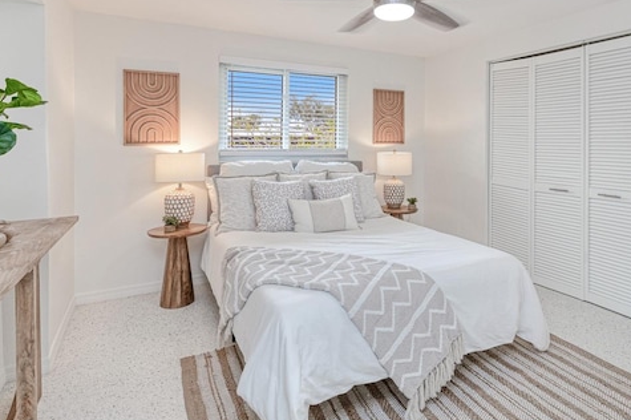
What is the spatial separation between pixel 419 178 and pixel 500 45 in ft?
5.70

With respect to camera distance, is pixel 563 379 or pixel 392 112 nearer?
pixel 563 379

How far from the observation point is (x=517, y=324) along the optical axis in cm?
236

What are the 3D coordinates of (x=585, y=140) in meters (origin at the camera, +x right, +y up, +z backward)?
(2.21, 0.57, -3.15)

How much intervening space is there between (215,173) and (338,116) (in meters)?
1.46

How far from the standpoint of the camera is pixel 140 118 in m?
3.60

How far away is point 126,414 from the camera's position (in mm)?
2090

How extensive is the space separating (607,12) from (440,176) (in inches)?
87.8

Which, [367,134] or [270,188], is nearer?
[270,188]

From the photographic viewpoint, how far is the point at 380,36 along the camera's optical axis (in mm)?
3836

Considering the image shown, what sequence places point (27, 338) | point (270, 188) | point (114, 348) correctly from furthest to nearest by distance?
point (270, 188) → point (114, 348) → point (27, 338)

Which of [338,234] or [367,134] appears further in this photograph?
[367,134]

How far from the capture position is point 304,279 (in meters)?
2.01

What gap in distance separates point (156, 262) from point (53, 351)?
125 cm

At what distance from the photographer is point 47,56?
8.04 ft

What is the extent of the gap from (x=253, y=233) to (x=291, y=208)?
0.36 metres

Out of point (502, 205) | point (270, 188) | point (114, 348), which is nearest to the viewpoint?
point (114, 348)

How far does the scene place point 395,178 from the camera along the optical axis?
14.7ft

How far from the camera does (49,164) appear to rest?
2.51 meters

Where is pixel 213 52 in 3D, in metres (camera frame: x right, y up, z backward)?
(-0.92, 1.44, -3.76)

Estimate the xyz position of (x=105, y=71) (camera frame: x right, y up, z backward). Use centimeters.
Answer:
(-170, 114, -346)

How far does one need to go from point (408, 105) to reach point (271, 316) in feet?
11.7

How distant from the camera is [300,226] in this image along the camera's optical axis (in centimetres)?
320
